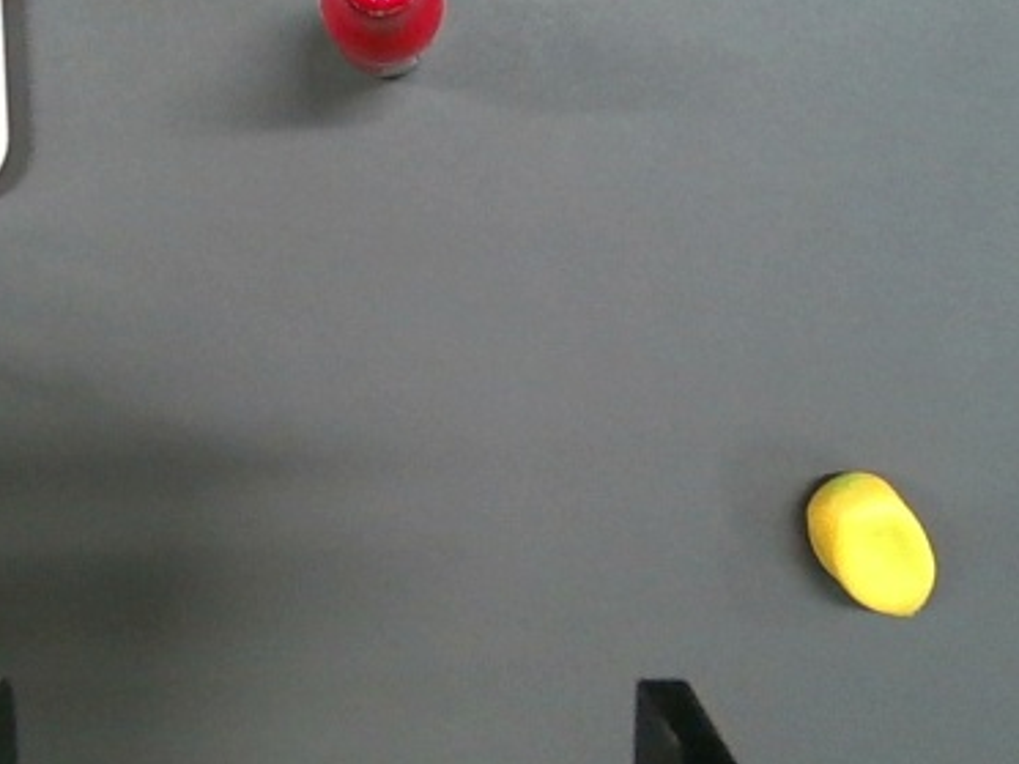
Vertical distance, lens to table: 574 millimetres
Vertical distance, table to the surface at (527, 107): 0 millimetres
